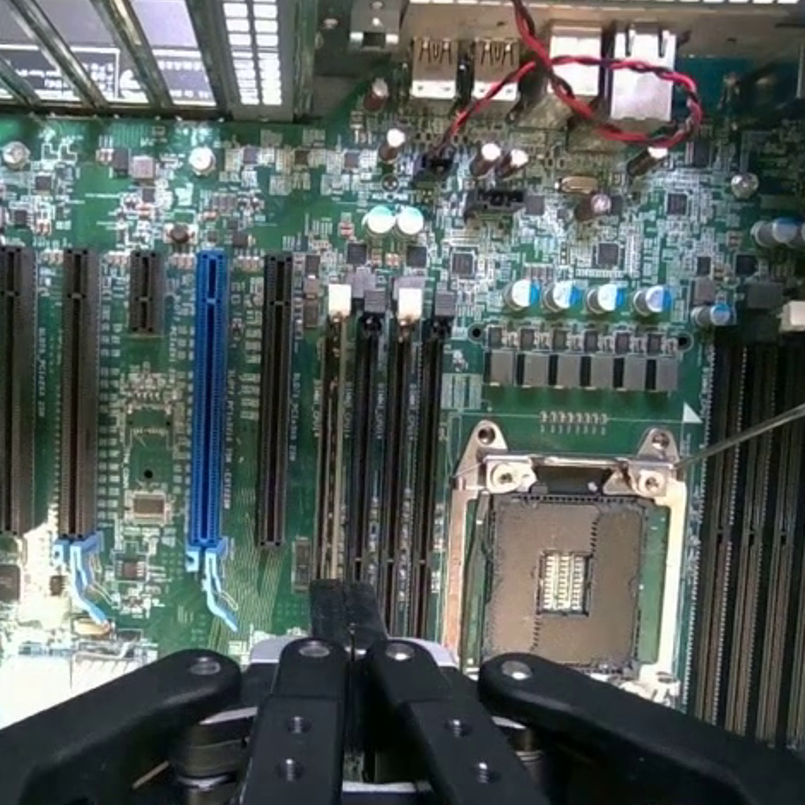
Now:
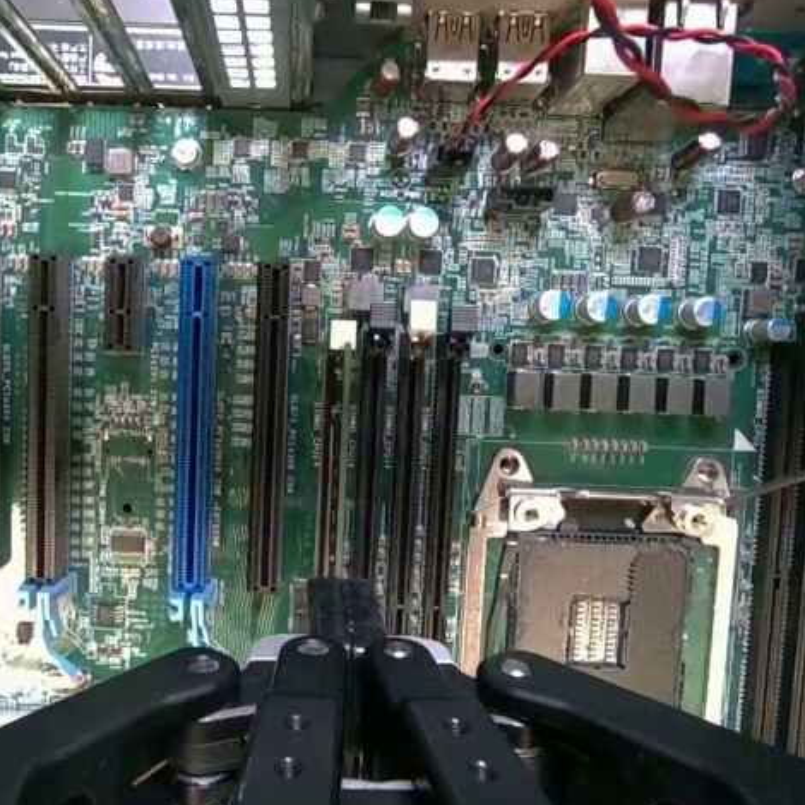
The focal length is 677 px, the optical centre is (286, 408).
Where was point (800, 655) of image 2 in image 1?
[741, 601]
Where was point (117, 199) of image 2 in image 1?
[140, 201]
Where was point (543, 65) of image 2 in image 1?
[513, 85]
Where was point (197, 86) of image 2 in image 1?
[212, 102]
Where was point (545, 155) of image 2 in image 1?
[516, 162]
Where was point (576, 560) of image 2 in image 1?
[545, 519]
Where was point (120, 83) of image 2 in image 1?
[144, 98]
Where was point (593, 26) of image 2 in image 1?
[554, 53]
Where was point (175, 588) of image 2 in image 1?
[191, 543]
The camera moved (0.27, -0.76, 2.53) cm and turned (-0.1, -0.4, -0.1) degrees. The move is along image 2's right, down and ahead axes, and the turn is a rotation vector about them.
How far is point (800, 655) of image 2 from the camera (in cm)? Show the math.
In image 1: (741, 601)
Lens distortion: too large to triangulate
Estimated depth ≈ 18.9 cm
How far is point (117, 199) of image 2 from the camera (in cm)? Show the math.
In image 1: (140, 201)
Lens distortion: small
Corrected for the turn = (140, 201) rotated by (0.1, 0.4, 0.1) degrees = (145, 200)
Shift in x = 145 − 117 = 28 px
Pixels from centre = 145 − 286 = -141 px
Depth = (focal length × move right − pixels from centre × move ahead) ÷ shift = (677 × 0.27 − (-141) × 2.53) ÷ 28 = (182.79 − (-356.73)) ÷ 28 = 539.52 ÷ 28 = 19.3 cm
